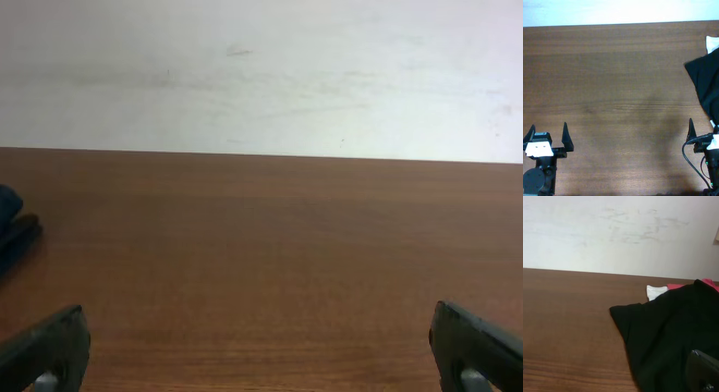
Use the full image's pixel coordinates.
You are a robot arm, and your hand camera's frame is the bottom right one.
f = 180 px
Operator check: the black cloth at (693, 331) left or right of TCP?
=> right
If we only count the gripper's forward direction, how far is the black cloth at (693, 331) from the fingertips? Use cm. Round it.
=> 22
